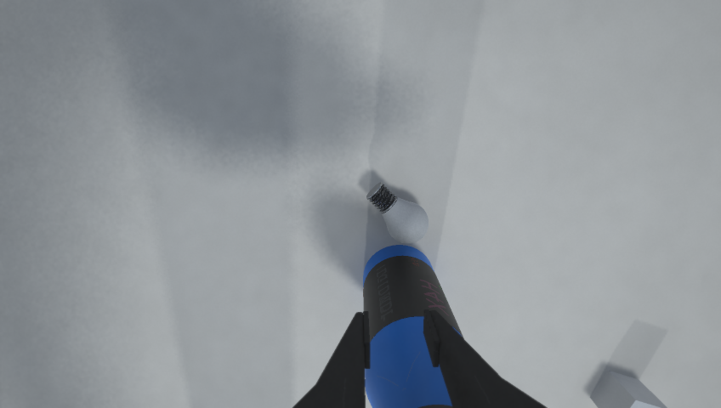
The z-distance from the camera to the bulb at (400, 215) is seven inches.
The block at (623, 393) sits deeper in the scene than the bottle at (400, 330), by three inches.
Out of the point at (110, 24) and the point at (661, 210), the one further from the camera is the point at (661, 210).
